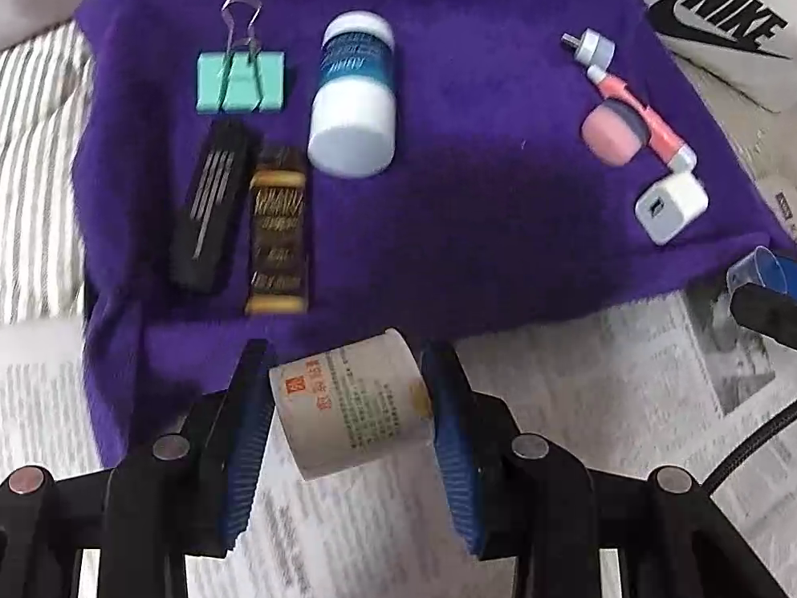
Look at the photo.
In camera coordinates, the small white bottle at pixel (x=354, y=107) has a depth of 0.196 m.
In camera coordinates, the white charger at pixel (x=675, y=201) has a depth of 0.205 m.
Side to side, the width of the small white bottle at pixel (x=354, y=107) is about 0.033 m.
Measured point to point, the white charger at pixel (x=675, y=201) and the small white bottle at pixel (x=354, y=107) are 0.164 m apart.
